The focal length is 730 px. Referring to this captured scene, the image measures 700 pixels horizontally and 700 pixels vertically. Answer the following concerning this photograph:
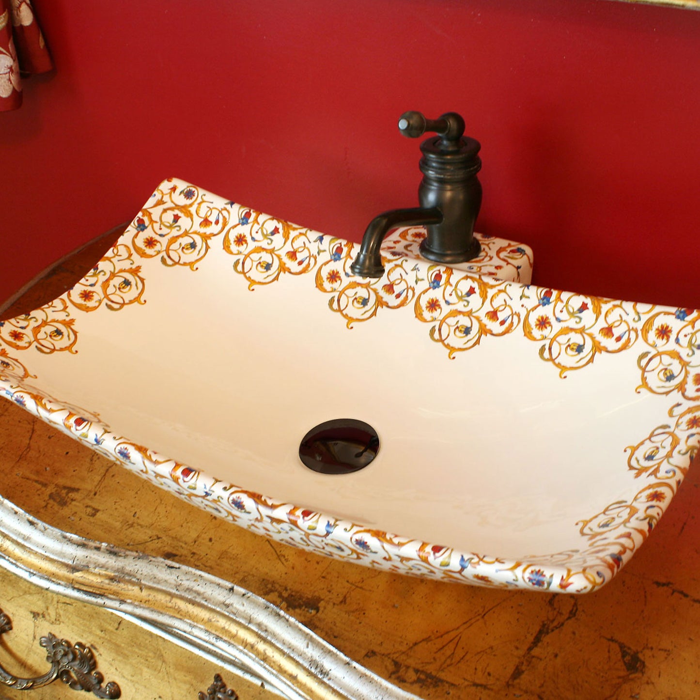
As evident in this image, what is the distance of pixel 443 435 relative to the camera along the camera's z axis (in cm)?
70

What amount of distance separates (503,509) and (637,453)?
0.38 feet

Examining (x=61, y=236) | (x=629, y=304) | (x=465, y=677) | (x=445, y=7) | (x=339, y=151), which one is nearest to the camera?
(x=465, y=677)

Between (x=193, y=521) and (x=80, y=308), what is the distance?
29 cm

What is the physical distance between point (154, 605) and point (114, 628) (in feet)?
0.33

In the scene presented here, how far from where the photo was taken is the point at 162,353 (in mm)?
793

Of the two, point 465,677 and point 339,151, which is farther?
point 339,151

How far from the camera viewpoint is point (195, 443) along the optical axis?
2.30 feet

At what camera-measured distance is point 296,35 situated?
0.90 meters

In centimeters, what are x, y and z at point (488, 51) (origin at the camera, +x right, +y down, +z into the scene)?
(15, -31, 77)

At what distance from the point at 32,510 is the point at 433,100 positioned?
1.99 feet

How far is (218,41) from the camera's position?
97 centimetres

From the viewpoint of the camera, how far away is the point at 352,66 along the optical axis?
870 mm

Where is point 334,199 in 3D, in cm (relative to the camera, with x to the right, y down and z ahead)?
(-2, -21, 100)

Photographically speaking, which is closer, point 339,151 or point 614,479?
point 614,479

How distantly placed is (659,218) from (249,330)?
0.45 m

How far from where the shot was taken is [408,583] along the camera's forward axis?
1.96 feet

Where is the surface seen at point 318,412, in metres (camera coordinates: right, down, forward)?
(-0.03, 0.06, 0.74)

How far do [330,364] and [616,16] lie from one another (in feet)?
1.42

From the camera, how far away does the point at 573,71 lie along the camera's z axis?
2.37ft

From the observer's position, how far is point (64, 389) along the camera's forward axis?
722 mm

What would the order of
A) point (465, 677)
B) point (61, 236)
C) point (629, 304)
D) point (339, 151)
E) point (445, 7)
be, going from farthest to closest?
point (61, 236) → point (339, 151) → point (445, 7) → point (629, 304) → point (465, 677)
